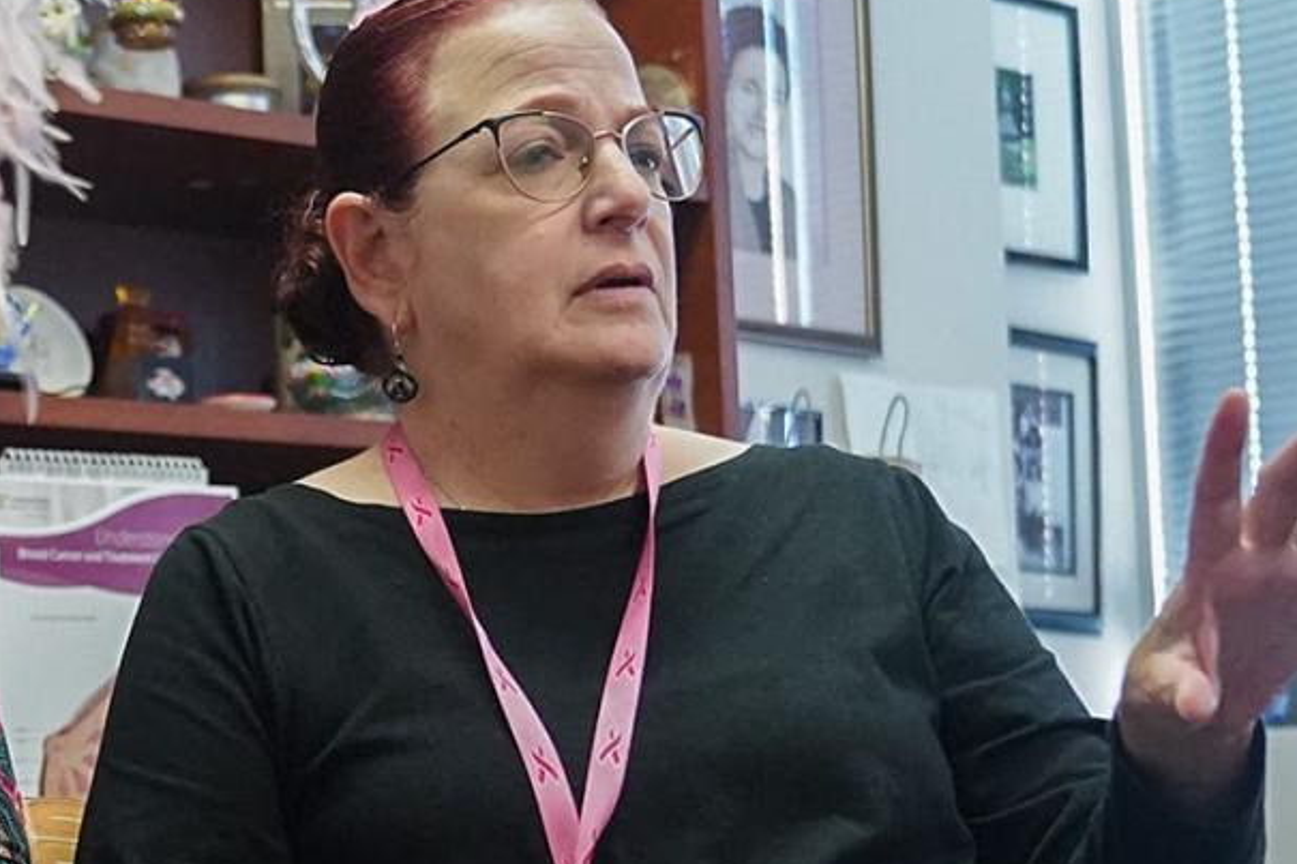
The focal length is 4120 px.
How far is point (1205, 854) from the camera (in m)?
2.06
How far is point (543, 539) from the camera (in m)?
2.25
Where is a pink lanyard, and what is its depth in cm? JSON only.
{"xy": [524, 717], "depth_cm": 215.8}
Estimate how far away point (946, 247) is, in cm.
390.7
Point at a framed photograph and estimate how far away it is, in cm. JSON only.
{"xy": [798, 121], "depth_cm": 379.1}
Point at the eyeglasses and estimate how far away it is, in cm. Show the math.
Position in the image: (577, 146)
Opposite edges: (401, 172), (702, 153)
Size in pixels = sqrt((702 - 401)**2 + (172 - 153)**2) = 302 px
Real size ~ 16.9 cm
Distance from the camera = focal length * real size / size in pixels = 4120 * 16.9 / 302 = 230.6 cm
